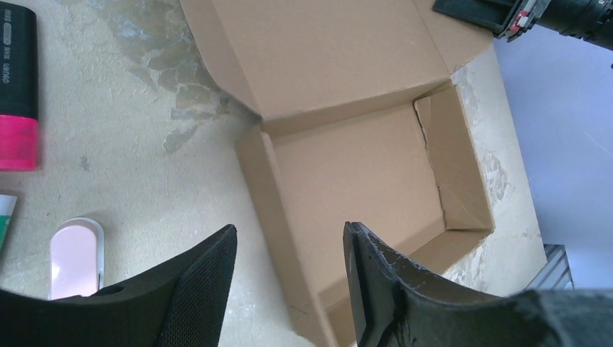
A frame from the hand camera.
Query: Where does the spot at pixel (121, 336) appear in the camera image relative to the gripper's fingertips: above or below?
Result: The spot at pixel (121, 336) appears below the gripper's fingertips in the camera image.
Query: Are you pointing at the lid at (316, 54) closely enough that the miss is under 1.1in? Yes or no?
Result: yes
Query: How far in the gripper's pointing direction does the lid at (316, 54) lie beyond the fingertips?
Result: 18cm in the pointing direction.
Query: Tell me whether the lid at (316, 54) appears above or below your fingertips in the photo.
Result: In the photo, the lid at (316, 54) is above the fingertips.
